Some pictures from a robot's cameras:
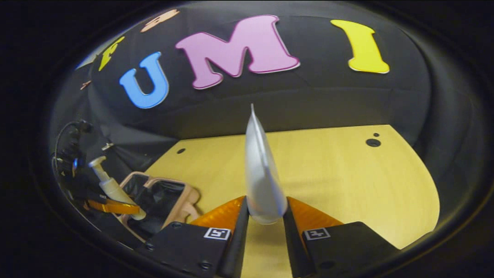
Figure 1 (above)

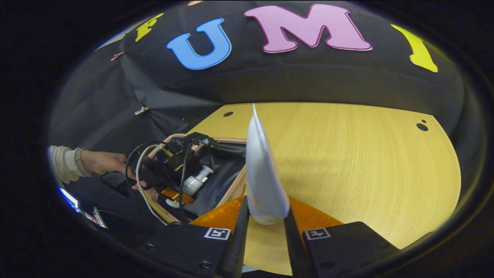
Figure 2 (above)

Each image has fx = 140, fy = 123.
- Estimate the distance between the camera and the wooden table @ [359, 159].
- ~25.9 centimetres
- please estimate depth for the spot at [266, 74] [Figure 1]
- ~41.8 centimetres
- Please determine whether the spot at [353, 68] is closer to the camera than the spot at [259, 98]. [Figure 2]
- yes
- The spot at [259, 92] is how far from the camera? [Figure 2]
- ~62.5 centimetres
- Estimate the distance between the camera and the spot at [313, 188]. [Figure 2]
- ~26.0 centimetres
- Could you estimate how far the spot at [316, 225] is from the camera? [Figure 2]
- ~7.2 centimetres
